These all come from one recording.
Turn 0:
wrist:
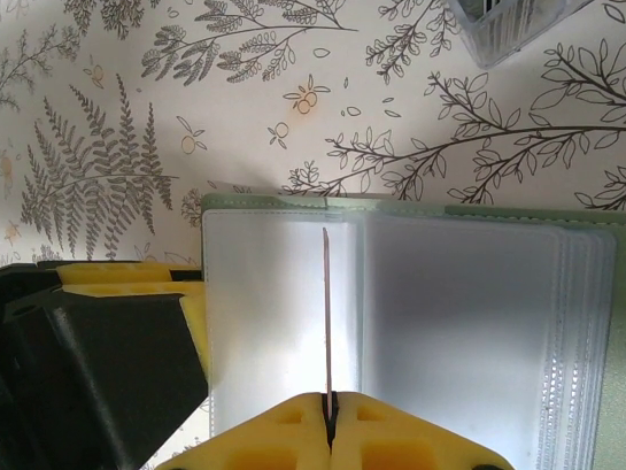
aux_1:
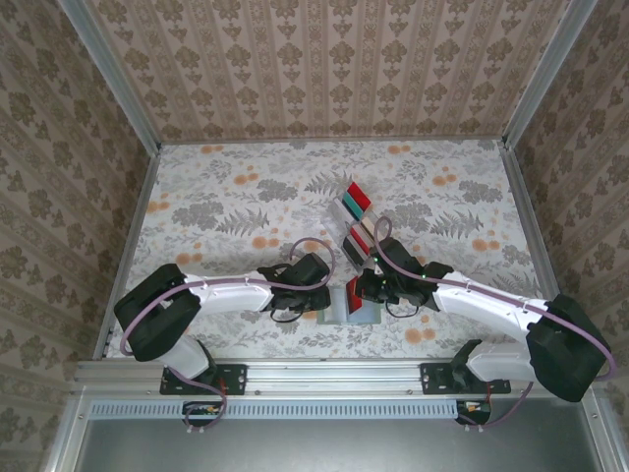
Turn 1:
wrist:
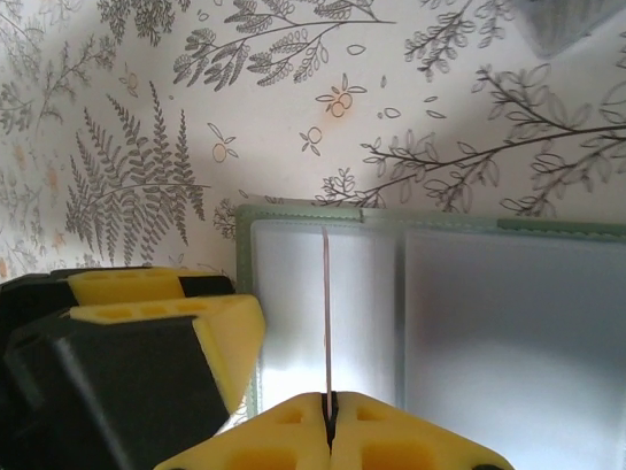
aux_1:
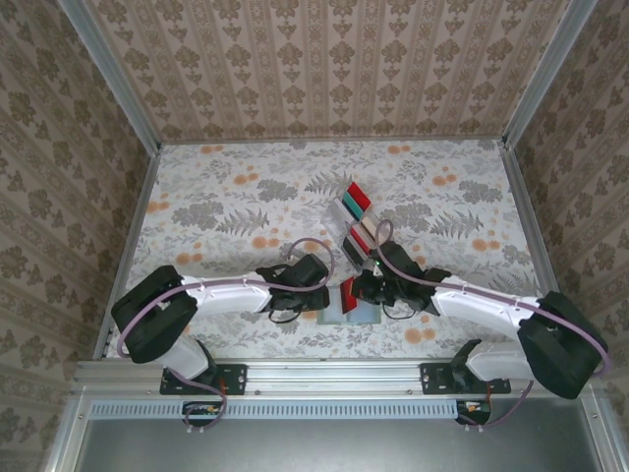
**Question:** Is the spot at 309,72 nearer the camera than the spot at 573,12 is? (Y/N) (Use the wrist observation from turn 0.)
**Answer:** N

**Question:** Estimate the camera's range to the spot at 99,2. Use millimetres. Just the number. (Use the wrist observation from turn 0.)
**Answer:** 218

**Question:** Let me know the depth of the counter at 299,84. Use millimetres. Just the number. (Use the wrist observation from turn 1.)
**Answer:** 156

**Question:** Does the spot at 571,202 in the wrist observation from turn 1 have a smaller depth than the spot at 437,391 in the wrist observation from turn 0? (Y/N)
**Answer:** Y

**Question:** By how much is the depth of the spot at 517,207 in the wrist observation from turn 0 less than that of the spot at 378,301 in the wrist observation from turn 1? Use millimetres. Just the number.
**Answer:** 23

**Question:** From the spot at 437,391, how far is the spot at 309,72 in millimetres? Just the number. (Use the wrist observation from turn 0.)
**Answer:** 115

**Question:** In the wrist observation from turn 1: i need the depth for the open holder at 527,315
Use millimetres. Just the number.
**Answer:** 117

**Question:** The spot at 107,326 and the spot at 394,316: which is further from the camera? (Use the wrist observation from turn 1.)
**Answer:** spot at 394,316

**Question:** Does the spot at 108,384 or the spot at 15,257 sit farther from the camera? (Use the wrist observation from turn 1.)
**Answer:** spot at 15,257

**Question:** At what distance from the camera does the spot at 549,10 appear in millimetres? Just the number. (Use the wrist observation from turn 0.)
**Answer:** 113

